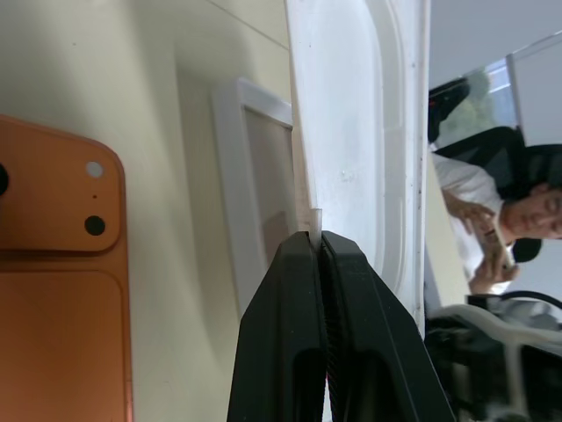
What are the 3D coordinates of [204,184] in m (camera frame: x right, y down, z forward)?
(-0.041, -0.015, 0.185)

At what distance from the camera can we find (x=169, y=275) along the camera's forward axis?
15.4cm

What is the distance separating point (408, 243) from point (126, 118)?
14.2 cm

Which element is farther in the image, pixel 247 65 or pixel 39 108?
pixel 247 65

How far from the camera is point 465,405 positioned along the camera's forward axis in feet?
0.612

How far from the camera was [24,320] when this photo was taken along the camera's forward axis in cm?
9.9

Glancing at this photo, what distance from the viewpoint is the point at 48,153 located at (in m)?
0.113

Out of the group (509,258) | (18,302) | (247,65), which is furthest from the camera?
(509,258)

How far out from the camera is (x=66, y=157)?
0.118 meters

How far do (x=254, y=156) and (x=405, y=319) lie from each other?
17.2 centimetres

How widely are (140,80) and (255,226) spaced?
9.5 cm

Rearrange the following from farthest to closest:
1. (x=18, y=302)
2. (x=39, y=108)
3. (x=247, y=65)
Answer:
1. (x=247, y=65)
2. (x=39, y=108)
3. (x=18, y=302)

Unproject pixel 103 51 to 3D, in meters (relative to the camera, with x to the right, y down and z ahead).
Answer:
(-0.080, -0.073, 0.154)

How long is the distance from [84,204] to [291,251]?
0.083 metres

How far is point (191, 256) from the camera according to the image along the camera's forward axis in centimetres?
16.7

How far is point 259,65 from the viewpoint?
0.847 ft

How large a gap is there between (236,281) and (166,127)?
3.46 inches

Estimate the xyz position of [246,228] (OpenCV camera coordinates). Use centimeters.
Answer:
(-2.0, 0.8, 19.5)

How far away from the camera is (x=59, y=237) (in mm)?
111

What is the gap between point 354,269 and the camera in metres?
0.074

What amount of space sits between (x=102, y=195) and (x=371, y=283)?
0.103 metres

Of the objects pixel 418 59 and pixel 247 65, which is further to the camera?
pixel 247 65
